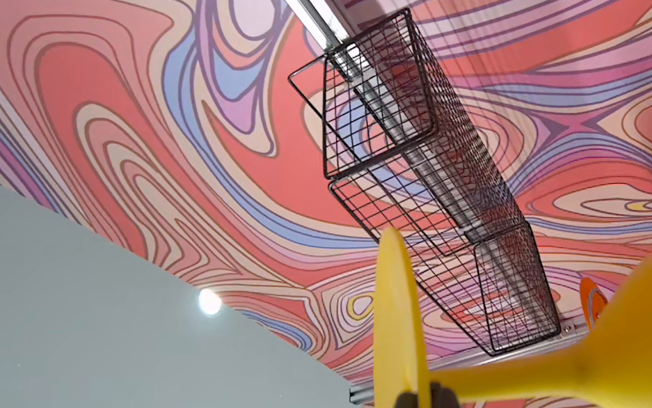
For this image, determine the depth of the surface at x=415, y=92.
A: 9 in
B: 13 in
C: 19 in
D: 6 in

C: 19 in

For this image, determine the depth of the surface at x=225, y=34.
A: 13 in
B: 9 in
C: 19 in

C: 19 in

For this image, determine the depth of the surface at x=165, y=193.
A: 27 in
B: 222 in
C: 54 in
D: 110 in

A: 27 in

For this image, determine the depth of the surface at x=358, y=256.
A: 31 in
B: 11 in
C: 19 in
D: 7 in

A: 31 in

